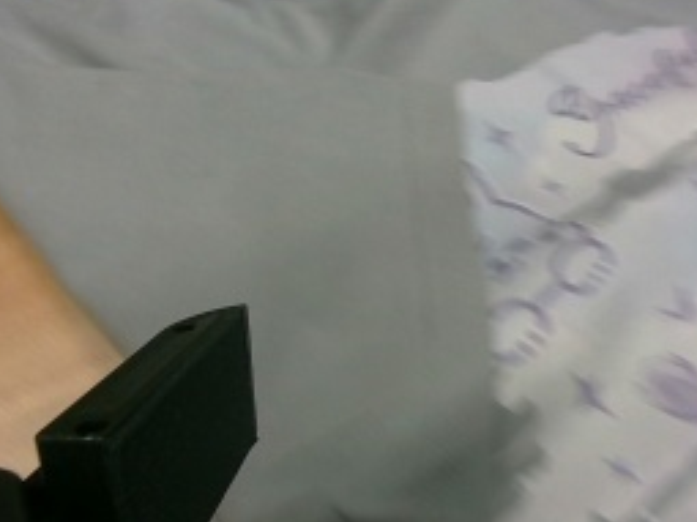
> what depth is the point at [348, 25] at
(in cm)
approx. 23 cm
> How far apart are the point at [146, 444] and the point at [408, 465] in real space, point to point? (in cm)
approx. 9 cm
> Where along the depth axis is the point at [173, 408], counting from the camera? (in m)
approx. 0.07 m
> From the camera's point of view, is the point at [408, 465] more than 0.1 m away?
yes
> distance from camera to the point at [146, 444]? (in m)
approx. 0.07 m
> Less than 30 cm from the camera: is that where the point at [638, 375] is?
yes
